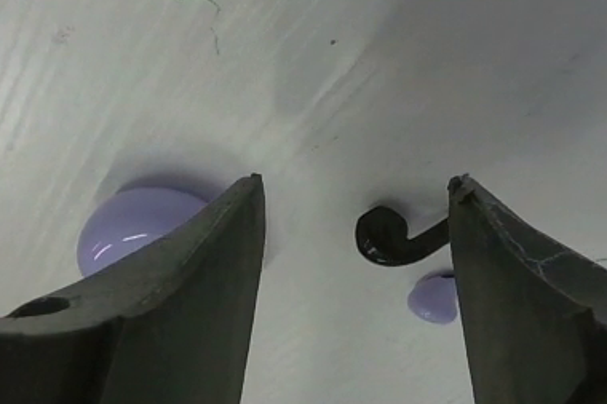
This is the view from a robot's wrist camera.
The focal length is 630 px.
Need to move the gripper away from the tiny lavender earbud at pixel (433, 296) — which way sideways should it go?
Left.
To get to the tiny lavender earbud at pixel (433, 296), what vertical direction in the photo does the black earbud at pixel (380, 232) need to move in?
Down.
